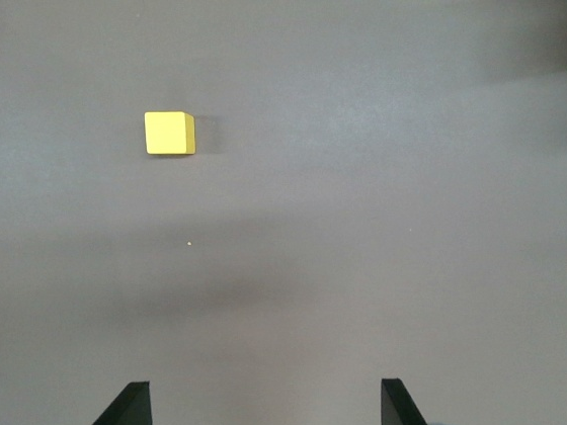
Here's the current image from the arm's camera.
Prompt: What distance is the small bright yellow cube seen at x=169, y=129 from the robot's fingertips (centimeters)? Just the number.
Response: 39.4

